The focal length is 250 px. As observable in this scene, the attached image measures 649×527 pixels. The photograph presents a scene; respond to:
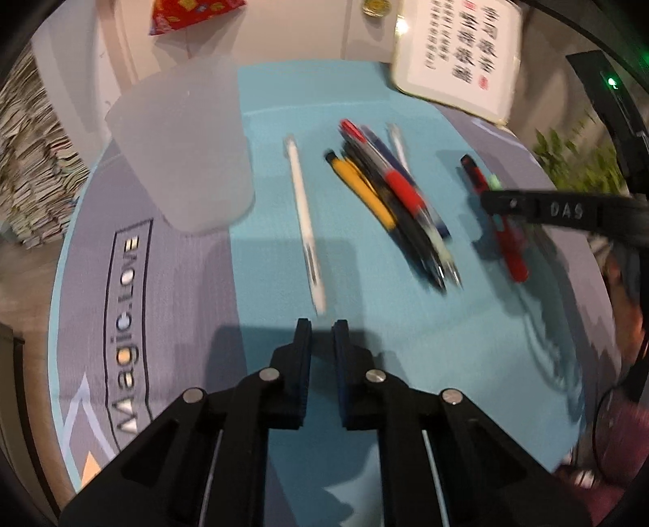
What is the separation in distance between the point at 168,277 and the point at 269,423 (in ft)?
0.37

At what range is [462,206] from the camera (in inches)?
7.07

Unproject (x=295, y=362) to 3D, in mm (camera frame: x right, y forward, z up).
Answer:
(-11, 87, -36)

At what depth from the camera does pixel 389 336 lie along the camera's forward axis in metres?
0.13

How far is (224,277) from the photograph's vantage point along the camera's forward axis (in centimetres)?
13.8

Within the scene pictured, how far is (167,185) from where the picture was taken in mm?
106

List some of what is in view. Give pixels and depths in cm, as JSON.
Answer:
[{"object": "round printed mat", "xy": [473, 365], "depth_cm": 12.3}, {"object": "slim white pen", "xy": [305, 225], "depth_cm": 15.7}, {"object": "tall pen cup", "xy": [184, 149], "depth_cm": 9.2}]

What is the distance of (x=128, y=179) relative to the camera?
0.17 m

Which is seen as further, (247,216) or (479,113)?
(479,113)

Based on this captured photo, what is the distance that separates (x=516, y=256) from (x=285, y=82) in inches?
12.64

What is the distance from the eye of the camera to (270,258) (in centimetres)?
14.6

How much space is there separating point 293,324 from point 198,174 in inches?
3.69

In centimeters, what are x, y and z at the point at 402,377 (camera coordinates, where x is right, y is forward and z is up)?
(4.1, 11.9, -6.0)

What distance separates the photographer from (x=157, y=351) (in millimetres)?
113

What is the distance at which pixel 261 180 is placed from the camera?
0.571ft

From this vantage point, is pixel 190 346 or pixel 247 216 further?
pixel 247 216

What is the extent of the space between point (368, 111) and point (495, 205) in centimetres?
16.6

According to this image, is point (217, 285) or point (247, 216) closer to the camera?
point (217, 285)
